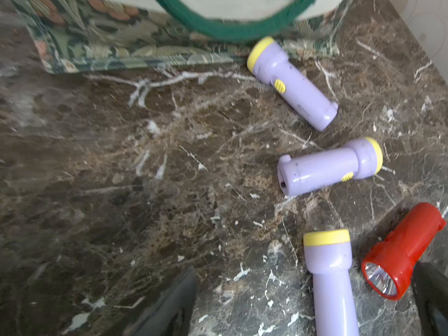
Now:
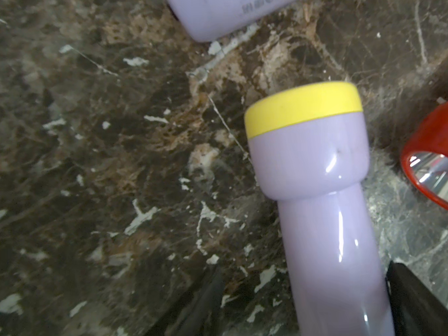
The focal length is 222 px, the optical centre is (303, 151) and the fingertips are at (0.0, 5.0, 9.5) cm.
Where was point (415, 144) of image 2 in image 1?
[367, 259]
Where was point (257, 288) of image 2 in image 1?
[289, 324]
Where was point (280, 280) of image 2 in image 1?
[300, 321]
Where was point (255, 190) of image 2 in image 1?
[295, 268]
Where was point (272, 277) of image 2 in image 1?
[296, 319]
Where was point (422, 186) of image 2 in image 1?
[370, 280]
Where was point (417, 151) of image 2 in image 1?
[368, 262]
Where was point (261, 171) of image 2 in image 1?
[309, 260]
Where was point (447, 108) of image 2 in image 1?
[381, 244]
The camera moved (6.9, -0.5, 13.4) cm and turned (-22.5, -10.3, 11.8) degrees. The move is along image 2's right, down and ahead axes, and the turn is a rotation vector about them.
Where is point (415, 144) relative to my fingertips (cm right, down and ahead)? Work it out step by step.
Same point in image 1: (367, 259)
Lens distortion: small
Corrected for the turn = (367, 259) rotated by (22.5, 10.3, -11.8) degrees = (417, 150)
Disparity in y = 150 - 144 = 6 px, too small to triangulate
Depth ≈ 9.7 cm
Right of the camera = (x - centre x) × depth / focal length = (415 - 303) × 9.7 / 222 = 4.9 cm
Down from the camera = (y - centre y) × depth / focal length = (144 - 151) × 9.7 / 222 = -0.3 cm
Offset = (right, down, depth) - fingertips = (4.9, -0.3, 9.7) - (0.0, 5.0, 9.5) = (4.9, -5.3, 0.2) cm
Between the fingers? no
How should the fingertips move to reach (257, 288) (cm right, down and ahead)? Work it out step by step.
Same point in image 1: (289, 324)
Lens distortion: small
Corrected for the turn = (289, 324) rotated by (22.5, 10.3, -11.8) degrees = (350, 210)
Disparity in x = 350 - 257 = 93 px
Pixels from centre = 350 - 303 = 47 px
Depth = (focal length × move right - pixels from centre × move ahead) / disparity = (222 × 6.9 - 47 × 13.4) / 93 = (1531.8 - 629.8) / 93 = 902 / 93 = 9.7 cm
Right of the camera ≈ -2.0 cm
Down from the camera ≈ 5.6 cm
Offset = (right, down, depth) - fingertips = (-2.0, 5.6, 9.7) - (0.0, 5.0, 9.5) = (-2.0, 0.6, 0.2) cm
Between the fingers? maybe
